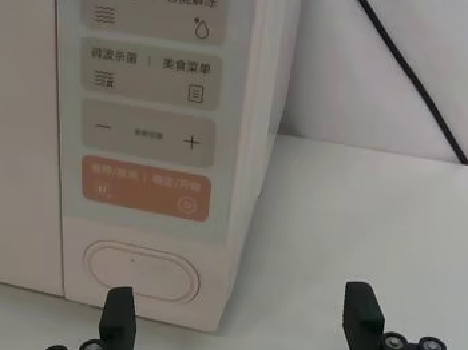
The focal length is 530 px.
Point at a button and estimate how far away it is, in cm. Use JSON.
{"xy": [138, 273], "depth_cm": 24.7}
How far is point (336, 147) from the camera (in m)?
0.494
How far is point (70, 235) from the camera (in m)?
0.247
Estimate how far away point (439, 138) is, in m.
0.485
